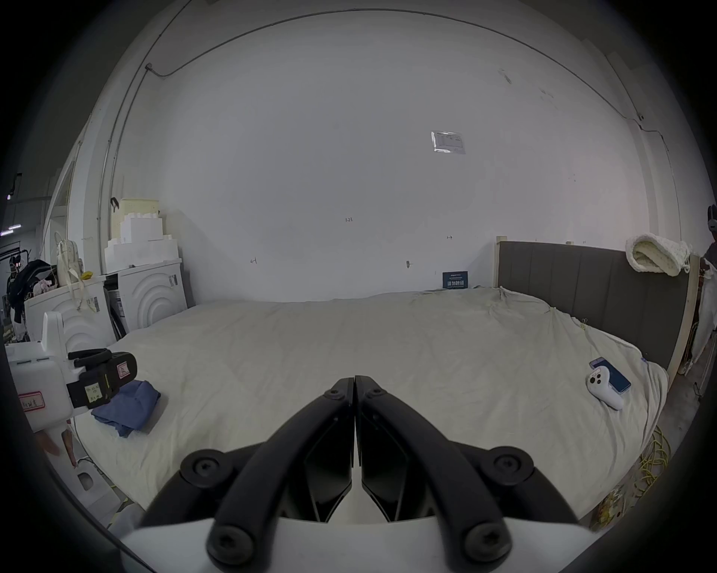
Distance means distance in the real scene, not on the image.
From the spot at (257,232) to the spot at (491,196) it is 60 inches.
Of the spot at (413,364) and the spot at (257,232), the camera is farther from the spot at (257,232).
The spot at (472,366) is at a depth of 18 inches.
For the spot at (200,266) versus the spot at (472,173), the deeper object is the spot at (200,266).
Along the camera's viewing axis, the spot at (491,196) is 45 inches out.
